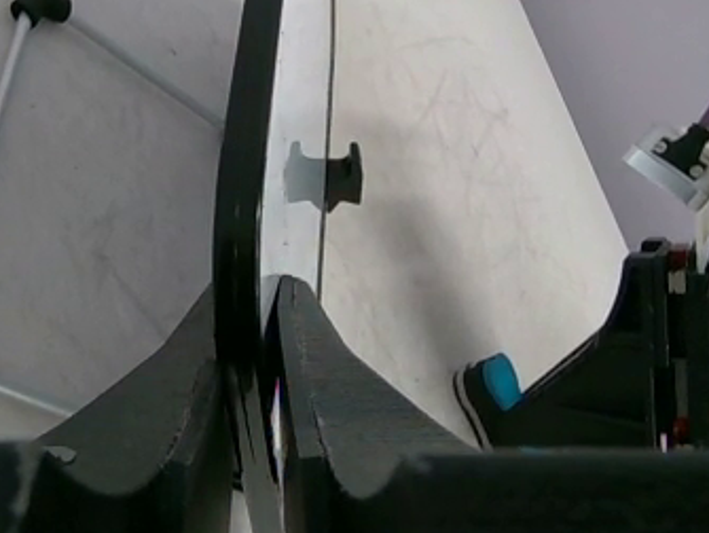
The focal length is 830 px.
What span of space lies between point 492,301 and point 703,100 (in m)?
0.448

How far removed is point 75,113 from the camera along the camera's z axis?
0.296m

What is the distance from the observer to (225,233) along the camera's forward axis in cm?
10.3

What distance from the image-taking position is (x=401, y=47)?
57.2 centimetres

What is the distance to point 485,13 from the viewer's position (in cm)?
77.0

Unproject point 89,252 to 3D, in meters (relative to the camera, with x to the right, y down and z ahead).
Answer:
(-0.091, -0.005, 0.279)

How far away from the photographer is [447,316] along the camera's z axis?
1.561 feet

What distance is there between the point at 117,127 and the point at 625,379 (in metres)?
0.256

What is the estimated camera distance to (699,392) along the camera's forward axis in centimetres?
38.3

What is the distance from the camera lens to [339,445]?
7.9 centimetres

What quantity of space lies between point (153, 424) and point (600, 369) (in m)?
0.352

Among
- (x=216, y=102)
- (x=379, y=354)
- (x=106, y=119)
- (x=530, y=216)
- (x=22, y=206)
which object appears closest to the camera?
(x=22, y=206)

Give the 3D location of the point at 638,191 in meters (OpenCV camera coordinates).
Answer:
(0.288, -0.079, 0.882)

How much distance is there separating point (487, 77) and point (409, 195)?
0.818 ft

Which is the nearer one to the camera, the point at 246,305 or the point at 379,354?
the point at 246,305

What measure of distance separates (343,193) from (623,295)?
135 millimetres

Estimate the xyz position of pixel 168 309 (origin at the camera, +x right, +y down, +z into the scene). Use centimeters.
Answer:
(-6.8, 1.6, 30.1)

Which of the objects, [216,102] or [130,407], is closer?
[130,407]

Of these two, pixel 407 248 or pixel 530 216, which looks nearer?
pixel 407 248

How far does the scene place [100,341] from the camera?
0.269 metres

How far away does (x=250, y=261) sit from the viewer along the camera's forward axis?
10.4 cm

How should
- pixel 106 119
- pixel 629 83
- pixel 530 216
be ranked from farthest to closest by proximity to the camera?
pixel 629 83, pixel 530 216, pixel 106 119

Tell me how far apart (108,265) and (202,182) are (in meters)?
0.072
